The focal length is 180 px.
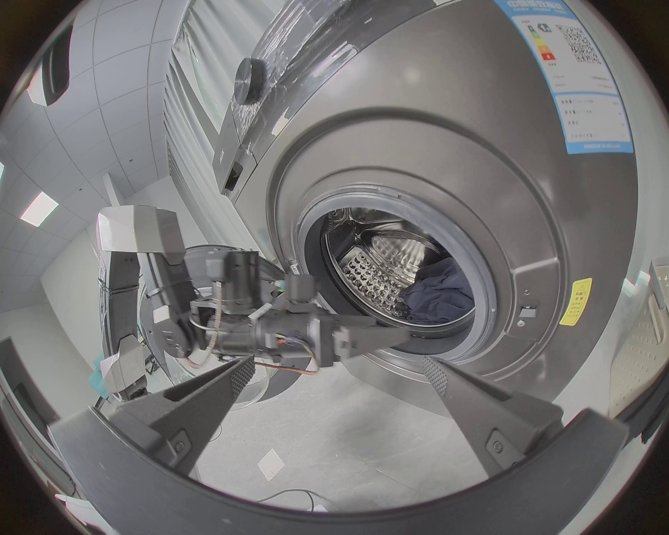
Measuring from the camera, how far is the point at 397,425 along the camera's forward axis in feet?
1.369

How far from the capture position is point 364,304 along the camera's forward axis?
16.69 inches

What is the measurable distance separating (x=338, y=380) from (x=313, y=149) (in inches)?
30.28

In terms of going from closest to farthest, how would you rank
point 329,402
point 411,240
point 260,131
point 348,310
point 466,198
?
point 466,198
point 260,131
point 348,310
point 411,240
point 329,402

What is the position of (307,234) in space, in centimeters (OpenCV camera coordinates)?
(-4.2, -5.0, 27.8)

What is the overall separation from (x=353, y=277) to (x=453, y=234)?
444mm

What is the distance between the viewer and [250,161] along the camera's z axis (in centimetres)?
23.6

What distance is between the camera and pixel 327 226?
322 millimetres

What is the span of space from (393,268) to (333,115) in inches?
20.47

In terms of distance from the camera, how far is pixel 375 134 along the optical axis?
12.8 centimetres

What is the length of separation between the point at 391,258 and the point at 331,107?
51.3cm

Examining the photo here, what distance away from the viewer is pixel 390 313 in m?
0.406

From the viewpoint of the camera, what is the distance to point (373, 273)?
59.7 centimetres

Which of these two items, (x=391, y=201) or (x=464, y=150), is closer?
(x=464, y=150)

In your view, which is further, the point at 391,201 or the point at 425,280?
the point at 425,280

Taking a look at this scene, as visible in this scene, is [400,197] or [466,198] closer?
[466,198]

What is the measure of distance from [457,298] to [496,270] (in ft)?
0.795

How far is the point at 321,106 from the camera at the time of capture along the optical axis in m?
0.128

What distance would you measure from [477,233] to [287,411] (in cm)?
85.9

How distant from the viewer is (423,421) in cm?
39.1

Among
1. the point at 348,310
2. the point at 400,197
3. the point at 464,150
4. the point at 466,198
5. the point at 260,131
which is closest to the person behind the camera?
the point at 464,150

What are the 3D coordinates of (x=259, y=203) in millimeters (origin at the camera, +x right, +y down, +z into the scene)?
(-137, -114, 303)

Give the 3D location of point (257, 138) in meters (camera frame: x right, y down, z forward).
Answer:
(-0.102, -0.170, 0.196)
